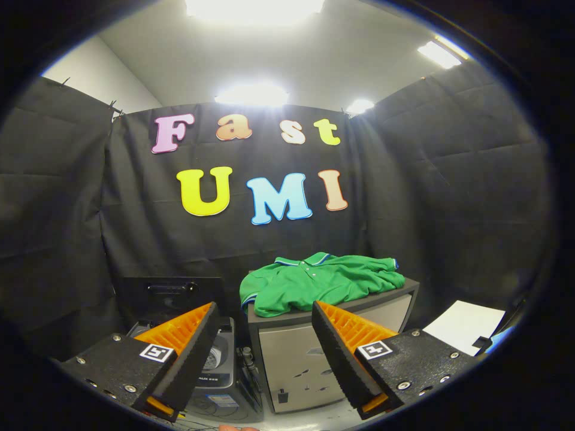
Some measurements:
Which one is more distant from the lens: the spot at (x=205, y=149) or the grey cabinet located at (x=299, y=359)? the spot at (x=205, y=149)
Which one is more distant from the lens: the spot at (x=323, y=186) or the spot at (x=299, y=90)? the spot at (x=299, y=90)
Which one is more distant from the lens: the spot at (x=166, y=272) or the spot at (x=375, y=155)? the spot at (x=375, y=155)
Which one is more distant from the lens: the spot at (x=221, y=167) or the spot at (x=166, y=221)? the spot at (x=221, y=167)
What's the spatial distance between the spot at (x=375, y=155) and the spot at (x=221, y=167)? around 103.2 centimeters
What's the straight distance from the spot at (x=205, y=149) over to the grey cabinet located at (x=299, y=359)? around 125.7 centimeters
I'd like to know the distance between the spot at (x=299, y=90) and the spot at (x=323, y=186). around 213.8 centimeters
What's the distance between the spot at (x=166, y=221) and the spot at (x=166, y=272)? around 32.8 centimeters
